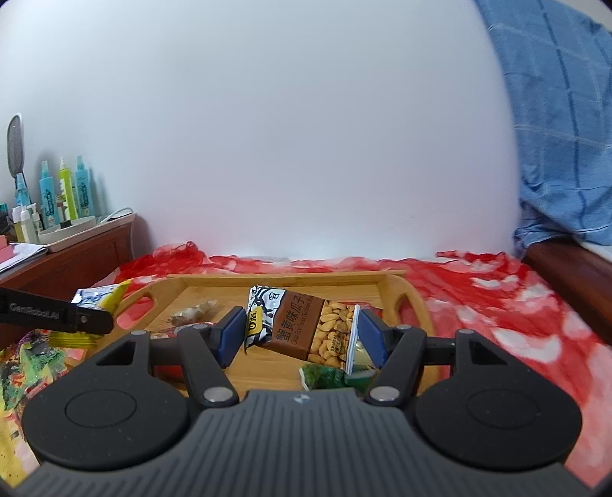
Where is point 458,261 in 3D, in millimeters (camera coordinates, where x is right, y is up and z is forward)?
(302, -36, 496)

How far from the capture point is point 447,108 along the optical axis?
484 millimetres

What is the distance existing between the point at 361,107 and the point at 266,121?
7.93 inches

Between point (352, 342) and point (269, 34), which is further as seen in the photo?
point (269, 34)

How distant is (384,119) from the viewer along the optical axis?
1.714 feet

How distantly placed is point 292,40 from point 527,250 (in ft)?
2.150

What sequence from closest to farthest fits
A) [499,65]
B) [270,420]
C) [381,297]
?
[270,420], [381,297], [499,65]

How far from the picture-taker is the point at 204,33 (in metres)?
0.525

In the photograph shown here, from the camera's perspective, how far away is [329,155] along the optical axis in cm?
56.8

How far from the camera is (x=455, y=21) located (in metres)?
0.410

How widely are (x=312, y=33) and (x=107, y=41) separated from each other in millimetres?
667

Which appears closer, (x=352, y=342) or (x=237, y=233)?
(x=352, y=342)

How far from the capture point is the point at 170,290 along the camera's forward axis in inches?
15.83

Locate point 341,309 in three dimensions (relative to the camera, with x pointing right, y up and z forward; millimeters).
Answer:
(20, -34, 143)

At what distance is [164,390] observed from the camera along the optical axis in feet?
0.176

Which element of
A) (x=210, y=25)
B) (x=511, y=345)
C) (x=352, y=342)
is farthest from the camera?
(x=210, y=25)

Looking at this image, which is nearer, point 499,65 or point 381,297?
point 381,297

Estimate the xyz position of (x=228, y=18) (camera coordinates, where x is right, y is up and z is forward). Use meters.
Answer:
(-0.175, 0.532, 0.504)

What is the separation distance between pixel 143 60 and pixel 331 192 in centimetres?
63.0

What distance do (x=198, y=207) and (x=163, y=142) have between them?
0.197 meters

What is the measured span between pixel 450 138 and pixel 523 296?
0.342 m

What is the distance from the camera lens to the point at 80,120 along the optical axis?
26.15 inches

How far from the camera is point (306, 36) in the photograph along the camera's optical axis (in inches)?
19.47
